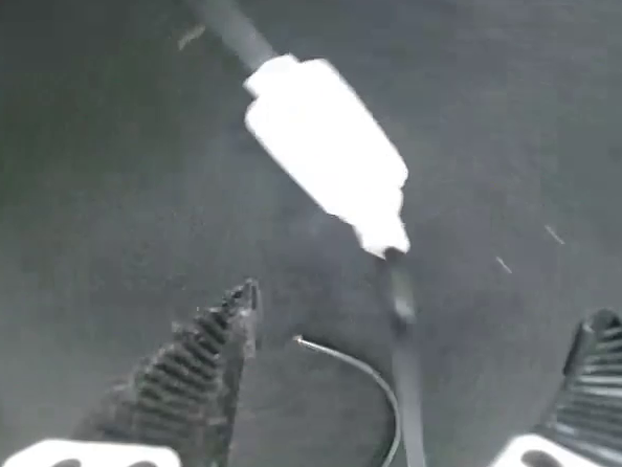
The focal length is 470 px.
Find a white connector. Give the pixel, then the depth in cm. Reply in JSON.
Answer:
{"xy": [327, 147], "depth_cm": 17.9}

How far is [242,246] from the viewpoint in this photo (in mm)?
197

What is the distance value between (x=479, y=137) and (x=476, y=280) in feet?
0.211

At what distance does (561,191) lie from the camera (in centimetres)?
19.2

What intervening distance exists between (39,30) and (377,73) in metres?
0.115

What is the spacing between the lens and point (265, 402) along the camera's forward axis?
240 mm

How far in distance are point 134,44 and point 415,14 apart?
9.5 centimetres

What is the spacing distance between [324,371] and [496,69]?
15.1cm

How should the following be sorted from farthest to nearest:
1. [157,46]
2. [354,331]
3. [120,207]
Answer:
[354,331] → [120,207] → [157,46]

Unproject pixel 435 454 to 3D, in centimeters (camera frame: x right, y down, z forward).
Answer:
(6.8, 12.1, 26.3)

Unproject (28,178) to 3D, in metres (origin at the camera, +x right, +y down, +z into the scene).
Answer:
(-0.108, -0.021, 0.180)

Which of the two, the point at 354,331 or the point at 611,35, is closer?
the point at 611,35

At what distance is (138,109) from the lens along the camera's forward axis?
0.170 meters

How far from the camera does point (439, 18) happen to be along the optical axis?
0.526ft

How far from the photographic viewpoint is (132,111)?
17.1 cm

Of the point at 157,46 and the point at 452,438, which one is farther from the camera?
the point at 452,438

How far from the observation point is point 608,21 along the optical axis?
0.163 meters

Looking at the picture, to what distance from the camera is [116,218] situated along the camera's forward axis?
189 mm
